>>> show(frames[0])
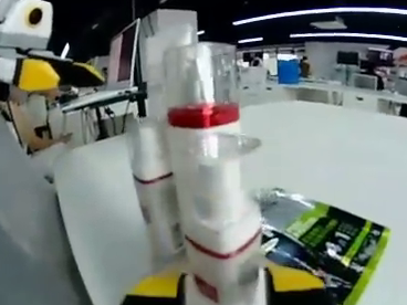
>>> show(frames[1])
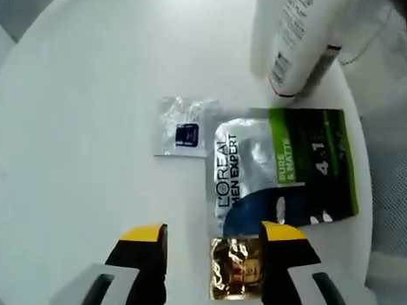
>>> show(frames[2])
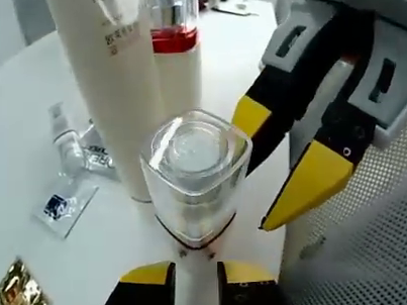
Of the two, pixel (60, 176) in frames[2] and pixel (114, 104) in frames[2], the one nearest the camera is pixel (114, 104) in frames[2].
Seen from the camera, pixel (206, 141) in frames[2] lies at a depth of 7.1 cm.
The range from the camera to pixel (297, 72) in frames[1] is 11.1 cm.
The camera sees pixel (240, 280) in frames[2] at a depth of 8.0 cm.
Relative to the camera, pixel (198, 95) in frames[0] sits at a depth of 13.1 cm.
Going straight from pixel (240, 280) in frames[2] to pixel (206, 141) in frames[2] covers 6.2 cm.
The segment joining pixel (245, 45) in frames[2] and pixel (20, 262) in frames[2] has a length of 55.0 cm.
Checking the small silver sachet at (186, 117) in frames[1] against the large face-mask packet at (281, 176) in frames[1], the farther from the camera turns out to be the small silver sachet.
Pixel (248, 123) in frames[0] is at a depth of 66.8 cm.
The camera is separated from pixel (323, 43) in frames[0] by 463.8 cm.
